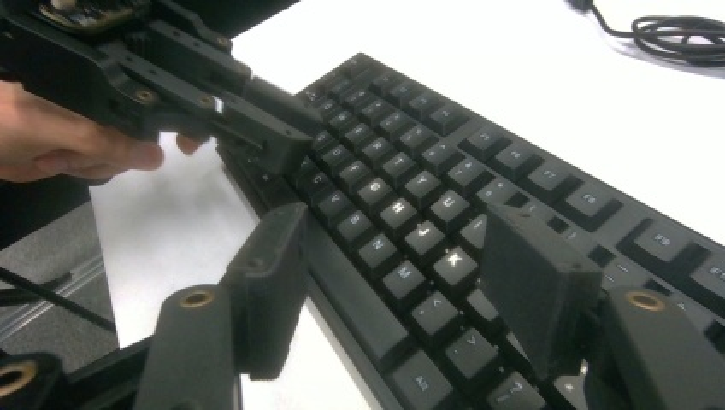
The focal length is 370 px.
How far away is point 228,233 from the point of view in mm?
223

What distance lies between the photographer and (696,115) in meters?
0.190

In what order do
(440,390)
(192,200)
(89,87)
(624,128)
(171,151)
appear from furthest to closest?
(171,151) > (192,200) > (624,128) > (89,87) > (440,390)

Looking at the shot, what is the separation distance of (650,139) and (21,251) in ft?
5.720

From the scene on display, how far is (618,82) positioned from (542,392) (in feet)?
0.627

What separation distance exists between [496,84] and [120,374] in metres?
0.249

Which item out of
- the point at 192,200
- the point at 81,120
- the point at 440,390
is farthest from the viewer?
the point at 192,200

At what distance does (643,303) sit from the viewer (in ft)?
0.204

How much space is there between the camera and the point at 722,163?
0.560ft

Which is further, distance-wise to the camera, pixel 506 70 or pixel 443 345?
pixel 506 70

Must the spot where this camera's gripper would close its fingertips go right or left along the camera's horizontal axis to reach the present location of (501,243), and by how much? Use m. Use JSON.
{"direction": "right", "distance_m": 0.024}

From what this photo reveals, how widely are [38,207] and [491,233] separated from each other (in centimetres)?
150.3

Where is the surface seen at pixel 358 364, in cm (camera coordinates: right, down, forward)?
(-0.1, 6.1, 14.1)

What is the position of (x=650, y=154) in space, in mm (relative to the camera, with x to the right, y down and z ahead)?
(143, -25, 183)

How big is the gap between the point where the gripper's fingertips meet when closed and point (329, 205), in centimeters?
8.0

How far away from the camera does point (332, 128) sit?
0.227 metres

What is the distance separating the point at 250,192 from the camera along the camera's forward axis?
0.219 meters

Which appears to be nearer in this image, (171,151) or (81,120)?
(81,120)

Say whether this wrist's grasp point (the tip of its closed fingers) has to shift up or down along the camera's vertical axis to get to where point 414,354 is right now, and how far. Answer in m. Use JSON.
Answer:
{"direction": "down", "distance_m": 0.048}

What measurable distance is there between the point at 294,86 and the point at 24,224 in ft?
4.460

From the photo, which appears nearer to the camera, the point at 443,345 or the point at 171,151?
the point at 443,345

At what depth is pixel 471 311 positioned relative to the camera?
13.8 cm

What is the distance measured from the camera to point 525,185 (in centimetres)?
16.6

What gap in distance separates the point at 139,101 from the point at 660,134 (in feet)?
0.803

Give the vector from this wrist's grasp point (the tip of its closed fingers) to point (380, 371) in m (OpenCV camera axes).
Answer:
(-0.002, 0.055, 0.023)

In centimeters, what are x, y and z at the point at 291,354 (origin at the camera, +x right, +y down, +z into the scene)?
(-3.1, 6.7, 16.6)

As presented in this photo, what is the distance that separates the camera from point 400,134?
210 millimetres
